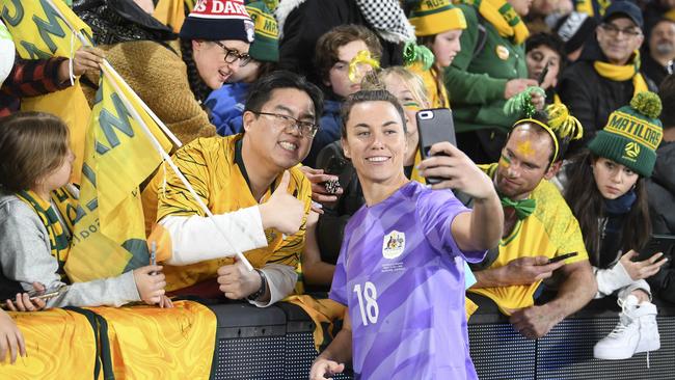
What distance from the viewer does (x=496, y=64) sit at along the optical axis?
767 centimetres

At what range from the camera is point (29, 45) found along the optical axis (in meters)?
5.00

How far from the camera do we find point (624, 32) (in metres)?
8.20

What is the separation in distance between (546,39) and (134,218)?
14.0 ft

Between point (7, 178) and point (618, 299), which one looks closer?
point (7, 178)

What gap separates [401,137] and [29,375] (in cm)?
155

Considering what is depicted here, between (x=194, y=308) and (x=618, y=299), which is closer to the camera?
(x=194, y=308)

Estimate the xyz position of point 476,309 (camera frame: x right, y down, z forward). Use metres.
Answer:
(0.62, 0.53, 5.43)

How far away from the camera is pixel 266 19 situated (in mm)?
6301

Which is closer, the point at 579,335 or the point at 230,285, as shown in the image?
the point at 230,285

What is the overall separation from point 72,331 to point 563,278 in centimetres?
251

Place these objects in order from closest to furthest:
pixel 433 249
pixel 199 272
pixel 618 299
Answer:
pixel 433 249, pixel 199 272, pixel 618 299

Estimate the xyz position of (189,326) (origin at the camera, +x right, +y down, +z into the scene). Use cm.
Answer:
(-56, 52, 464)

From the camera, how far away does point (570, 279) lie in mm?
5762

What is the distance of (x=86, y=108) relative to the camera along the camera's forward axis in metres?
5.12

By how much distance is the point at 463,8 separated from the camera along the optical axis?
758 centimetres

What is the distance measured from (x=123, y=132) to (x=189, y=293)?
73 cm

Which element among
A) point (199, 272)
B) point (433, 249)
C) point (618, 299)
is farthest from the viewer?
point (618, 299)

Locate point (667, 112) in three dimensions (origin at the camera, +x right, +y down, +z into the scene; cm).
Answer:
(202, -47, 748)

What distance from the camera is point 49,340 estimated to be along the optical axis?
4.25m

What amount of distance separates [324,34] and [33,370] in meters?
2.73

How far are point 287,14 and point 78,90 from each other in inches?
72.7

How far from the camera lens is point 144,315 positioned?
456 cm
